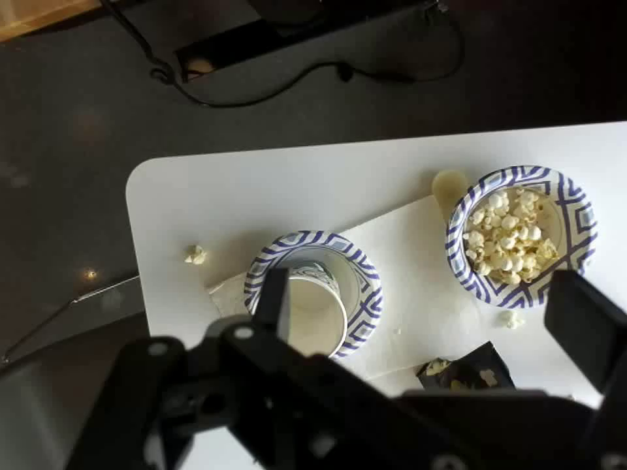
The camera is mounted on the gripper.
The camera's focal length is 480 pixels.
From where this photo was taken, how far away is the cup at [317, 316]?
53.5 cm.

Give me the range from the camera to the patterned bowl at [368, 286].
51.4 cm.

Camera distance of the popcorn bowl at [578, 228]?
48.3 cm.

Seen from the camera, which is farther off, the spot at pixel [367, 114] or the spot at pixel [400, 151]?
The spot at pixel [367, 114].

